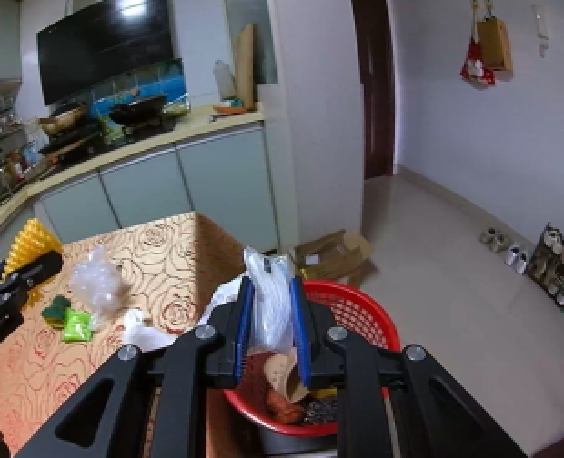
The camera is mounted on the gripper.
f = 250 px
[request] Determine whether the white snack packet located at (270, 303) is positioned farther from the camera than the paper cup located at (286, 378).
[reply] No.
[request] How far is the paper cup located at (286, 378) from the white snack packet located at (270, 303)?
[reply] That's roughly 243 mm.
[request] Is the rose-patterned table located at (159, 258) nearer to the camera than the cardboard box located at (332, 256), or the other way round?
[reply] The rose-patterned table, I think.
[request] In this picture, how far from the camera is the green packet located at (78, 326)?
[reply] Depth: 256 mm.
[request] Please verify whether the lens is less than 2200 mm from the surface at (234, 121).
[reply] Yes.
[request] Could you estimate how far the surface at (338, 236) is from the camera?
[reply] Depth: 1110 mm.
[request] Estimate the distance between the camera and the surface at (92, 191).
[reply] The camera is 864 mm from the surface at (92, 191).
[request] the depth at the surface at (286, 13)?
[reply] 587 mm or so.
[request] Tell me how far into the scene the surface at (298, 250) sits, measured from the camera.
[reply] Close to 1075 mm.
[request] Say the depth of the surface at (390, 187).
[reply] I'd estimate 1971 mm.
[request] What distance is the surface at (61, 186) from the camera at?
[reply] Estimated at 789 mm.
